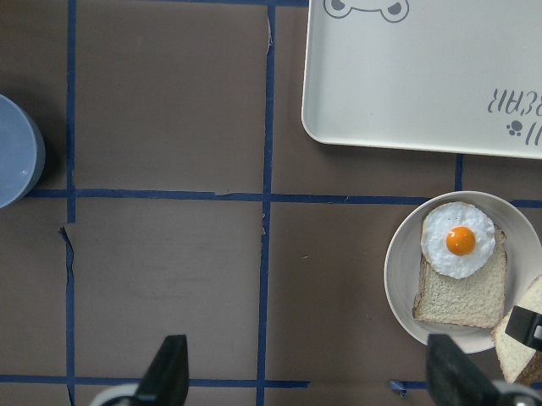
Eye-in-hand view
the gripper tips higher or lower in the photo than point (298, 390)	Higher.
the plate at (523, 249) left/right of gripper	Right.
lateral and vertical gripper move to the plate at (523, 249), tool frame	11.4in to the right / 1.3in down.
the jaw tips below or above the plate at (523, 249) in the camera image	Below.
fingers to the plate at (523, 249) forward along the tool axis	12.5in.
